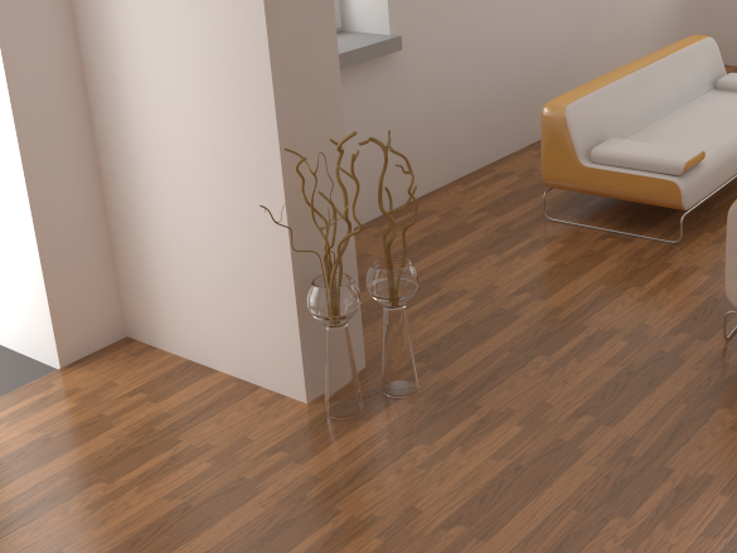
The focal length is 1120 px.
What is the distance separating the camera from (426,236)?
598cm

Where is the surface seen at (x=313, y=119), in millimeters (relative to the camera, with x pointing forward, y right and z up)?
(4122, -204, 583)

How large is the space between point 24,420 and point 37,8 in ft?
5.31

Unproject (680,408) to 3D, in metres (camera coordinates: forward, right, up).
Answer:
(4.15, 1.17, -0.49)

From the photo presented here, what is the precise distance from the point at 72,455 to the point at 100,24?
167cm

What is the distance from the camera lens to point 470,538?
11.7ft

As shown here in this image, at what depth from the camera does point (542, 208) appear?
6.23 meters

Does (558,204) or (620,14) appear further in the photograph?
(620,14)

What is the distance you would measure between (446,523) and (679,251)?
2.45 metres

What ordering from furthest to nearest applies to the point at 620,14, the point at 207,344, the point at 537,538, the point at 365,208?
the point at 620,14 → the point at 365,208 → the point at 207,344 → the point at 537,538

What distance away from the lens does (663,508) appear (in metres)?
3.61

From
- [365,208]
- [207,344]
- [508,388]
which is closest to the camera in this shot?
[508,388]

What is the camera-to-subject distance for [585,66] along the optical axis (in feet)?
25.3

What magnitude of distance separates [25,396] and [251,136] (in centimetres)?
150

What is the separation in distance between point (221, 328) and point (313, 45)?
127cm

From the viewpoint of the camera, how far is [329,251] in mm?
4109

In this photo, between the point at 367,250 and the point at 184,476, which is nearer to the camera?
the point at 184,476

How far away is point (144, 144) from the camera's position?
4552 mm

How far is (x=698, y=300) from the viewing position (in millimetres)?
4980

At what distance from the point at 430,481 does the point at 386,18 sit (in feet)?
9.93

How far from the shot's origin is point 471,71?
6.70 metres

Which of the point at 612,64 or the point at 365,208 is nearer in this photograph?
the point at 365,208

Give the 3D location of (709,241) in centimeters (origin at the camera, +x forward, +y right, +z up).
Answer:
(560, 174, 18)
